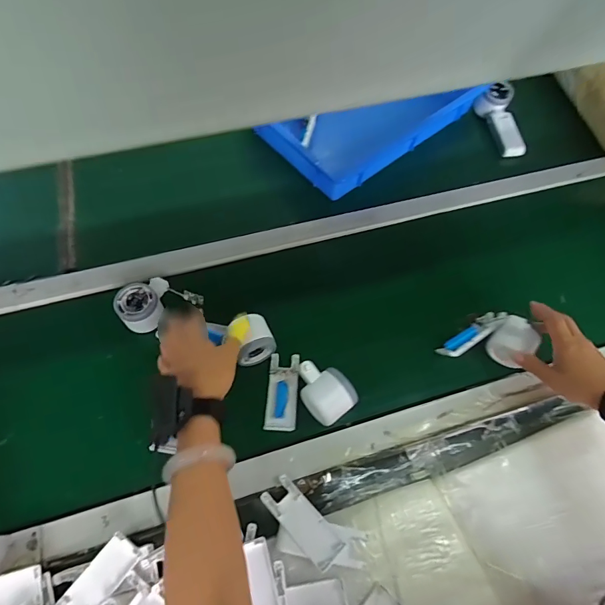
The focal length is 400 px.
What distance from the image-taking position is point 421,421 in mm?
527

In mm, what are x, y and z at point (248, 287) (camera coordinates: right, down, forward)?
(-116, -32, 850)

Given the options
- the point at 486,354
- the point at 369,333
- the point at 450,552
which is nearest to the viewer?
the point at 450,552

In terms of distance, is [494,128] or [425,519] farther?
[494,128]

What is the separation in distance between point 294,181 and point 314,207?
0.230 ft

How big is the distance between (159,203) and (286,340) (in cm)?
39.0

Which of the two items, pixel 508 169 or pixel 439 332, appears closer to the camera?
pixel 439 332

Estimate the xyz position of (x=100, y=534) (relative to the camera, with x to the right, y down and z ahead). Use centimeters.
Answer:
(-23.9, 27.6, 47.0)

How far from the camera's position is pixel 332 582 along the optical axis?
0.43 metres

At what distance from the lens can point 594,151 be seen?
2.631ft

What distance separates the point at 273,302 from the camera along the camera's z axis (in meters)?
0.84

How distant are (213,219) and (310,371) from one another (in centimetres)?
49.0

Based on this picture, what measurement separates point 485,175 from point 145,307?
0.71 metres

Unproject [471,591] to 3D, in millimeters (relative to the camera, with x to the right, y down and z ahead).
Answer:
(193, 331, 454)

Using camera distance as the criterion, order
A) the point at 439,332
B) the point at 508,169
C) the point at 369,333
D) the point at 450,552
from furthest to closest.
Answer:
1. the point at 508,169
2. the point at 369,333
3. the point at 439,332
4. the point at 450,552

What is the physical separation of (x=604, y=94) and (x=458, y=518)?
808 millimetres

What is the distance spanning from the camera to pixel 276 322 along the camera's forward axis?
0.84 metres

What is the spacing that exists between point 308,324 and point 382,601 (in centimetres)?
48.5

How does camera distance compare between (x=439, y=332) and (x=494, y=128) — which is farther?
(x=494, y=128)

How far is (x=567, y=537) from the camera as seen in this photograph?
20.41 inches

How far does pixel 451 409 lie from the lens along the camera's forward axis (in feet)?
1.76

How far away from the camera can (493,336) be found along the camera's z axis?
1.859 feet

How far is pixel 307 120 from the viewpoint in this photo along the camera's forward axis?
2.453ft
